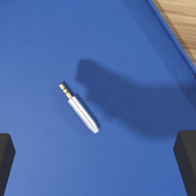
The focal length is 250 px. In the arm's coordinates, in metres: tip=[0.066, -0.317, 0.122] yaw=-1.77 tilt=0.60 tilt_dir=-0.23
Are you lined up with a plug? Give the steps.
Plug: pixel (80, 110)
Where the gripper would land if it went straight down: (91, 109)
Gap right in the image: about -0.009 m
Gap up in the image: about 0.000 m
Image right, in the arm's axes = (cos(yaw), sin(yaw)) = (cos(-1.77), sin(-1.77)) = (-0.198, -0.980)
Image up, in the arm's axes = (-sin(yaw), cos(yaw)) = (0.980, -0.198)
Move = gap right * image right + gap up * image up = -0.009 * (-0.198, -0.980) + 0.000 * (0.980, -0.198) = (0.002, 0.009) m
Target = tip + move = (0.066, -0.317) + (0.002, 0.009) = (0.068, -0.308) m
Distance to move = sqrt(0.002^2 + 0.009^2) = 0.009 m
Lined up (within 0.02 m)? 0.009 < 0.02, so yes
